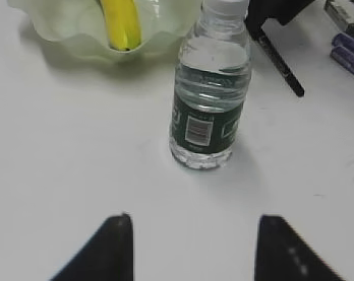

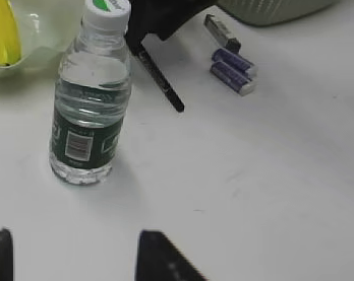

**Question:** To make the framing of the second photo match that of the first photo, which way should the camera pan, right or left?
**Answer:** left

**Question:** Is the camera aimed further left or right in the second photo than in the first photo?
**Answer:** right

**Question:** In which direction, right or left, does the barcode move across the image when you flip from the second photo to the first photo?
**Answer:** right

